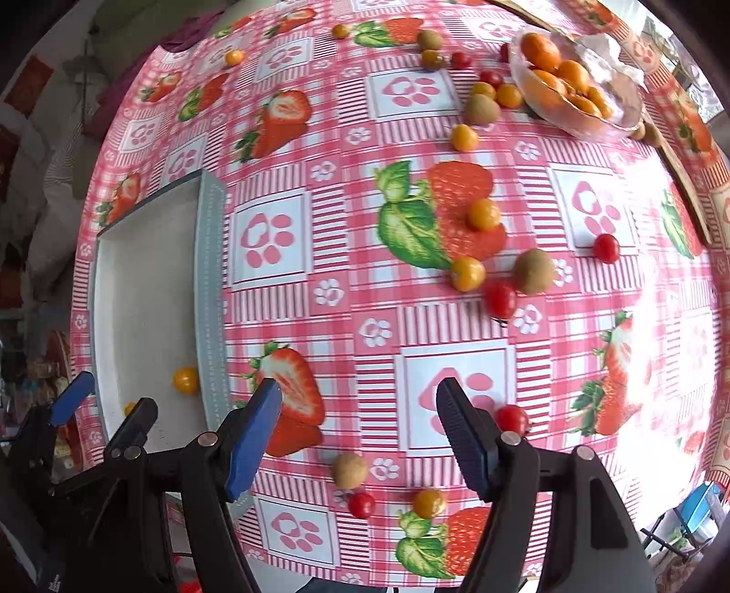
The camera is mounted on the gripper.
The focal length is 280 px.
how far away is the spot at (530, 220) from the camera in this shot
[cm] Roughly is fine. Don't use digits.
Answer:
sixteen centimetres
How far away from the viewer does the spot at (499, 395) sit in cm? Roughly is fine. Don't use digits.
Answer:
sixteen centimetres
Which sits closer to the camera, the spot at (472, 264) or the spot at (218, 265), in this frame?
Answer:
the spot at (472, 264)
For this image, determine the depth of the spot at (477, 423). [cm] Roughly is fine. Don't use digits.
Answer:
eight centimetres
Does the gap between the lens and the spot at (466, 263) exceed 28 centimetres? Answer yes or no.
Answer:
no
What's the camera depth reading for the spot at (351, 443) in cm? Roughly is fine. Don't use digits.
Answer:
eighteen centimetres
